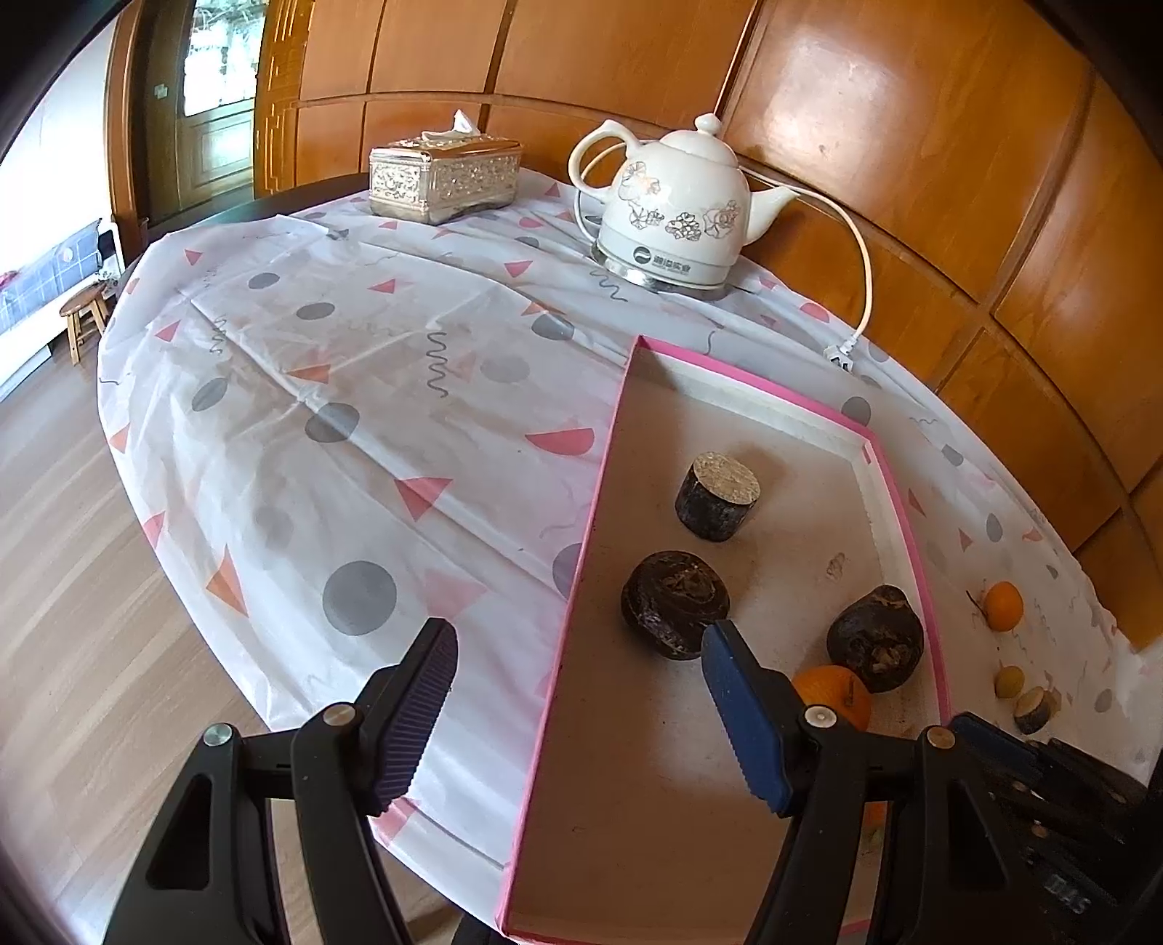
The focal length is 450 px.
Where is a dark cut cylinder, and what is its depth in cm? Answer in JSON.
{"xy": [720, 490], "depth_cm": 18.8}
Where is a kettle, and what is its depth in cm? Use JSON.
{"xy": [680, 214], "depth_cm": 33.1}
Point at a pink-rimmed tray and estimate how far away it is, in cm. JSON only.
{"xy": [644, 838], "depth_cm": 11.8}
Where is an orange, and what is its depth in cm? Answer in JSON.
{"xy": [834, 687], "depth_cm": 13.3}
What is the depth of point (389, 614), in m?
0.151
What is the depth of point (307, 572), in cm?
15.3
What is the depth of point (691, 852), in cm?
11.7
